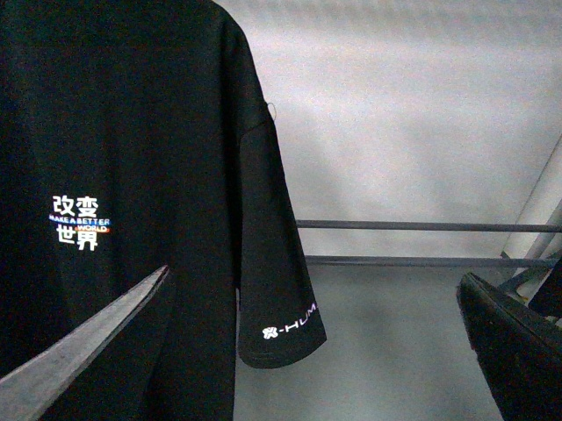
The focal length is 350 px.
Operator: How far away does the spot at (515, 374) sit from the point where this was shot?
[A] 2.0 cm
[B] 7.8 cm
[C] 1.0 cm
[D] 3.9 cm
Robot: [B]
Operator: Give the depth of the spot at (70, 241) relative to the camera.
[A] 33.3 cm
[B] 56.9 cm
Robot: [A]
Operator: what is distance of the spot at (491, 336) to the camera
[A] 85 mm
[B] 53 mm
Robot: [A]
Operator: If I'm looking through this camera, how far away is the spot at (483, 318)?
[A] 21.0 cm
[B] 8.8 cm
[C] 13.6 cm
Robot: [B]
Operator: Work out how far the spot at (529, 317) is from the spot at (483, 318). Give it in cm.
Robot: 1.2 cm
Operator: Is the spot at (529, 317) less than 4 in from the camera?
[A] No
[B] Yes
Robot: [B]
